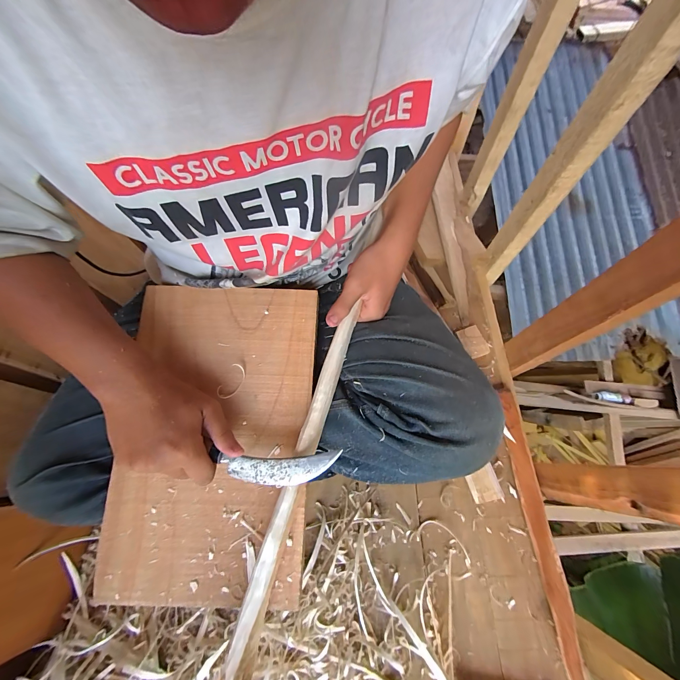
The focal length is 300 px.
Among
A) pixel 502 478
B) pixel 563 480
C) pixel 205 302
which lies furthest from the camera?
pixel 502 478

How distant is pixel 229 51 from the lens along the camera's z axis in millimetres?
161

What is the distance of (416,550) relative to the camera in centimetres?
44.0

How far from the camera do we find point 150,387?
27.3cm

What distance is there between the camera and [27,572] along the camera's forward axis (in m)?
0.397

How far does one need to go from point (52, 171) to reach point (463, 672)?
0.682 meters

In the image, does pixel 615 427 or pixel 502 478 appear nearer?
pixel 502 478

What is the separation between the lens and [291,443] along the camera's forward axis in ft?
1.055

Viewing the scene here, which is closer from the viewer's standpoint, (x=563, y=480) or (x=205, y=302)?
(x=205, y=302)

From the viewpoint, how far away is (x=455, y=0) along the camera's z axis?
0.587 feet

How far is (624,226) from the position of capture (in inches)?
59.24

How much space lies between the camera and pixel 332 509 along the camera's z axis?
0.467 meters

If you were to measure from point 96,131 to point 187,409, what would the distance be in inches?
8.53

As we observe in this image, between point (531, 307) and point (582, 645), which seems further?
point (531, 307)

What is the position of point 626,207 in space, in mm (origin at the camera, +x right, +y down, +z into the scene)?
(1461, -677, 1518)

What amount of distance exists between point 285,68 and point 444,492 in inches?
20.88

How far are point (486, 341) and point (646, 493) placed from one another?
0.989 feet

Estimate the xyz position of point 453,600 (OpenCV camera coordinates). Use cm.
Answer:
(15.9, 36.5, 41.7)

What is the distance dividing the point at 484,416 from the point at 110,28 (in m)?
0.362

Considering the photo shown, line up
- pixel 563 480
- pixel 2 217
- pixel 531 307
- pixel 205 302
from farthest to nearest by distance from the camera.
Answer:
1. pixel 531 307
2. pixel 563 480
3. pixel 205 302
4. pixel 2 217

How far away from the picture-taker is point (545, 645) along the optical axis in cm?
38.8

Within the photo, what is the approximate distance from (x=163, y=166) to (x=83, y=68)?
58 mm

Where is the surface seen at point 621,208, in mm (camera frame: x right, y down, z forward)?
(1435, -671, 1514)
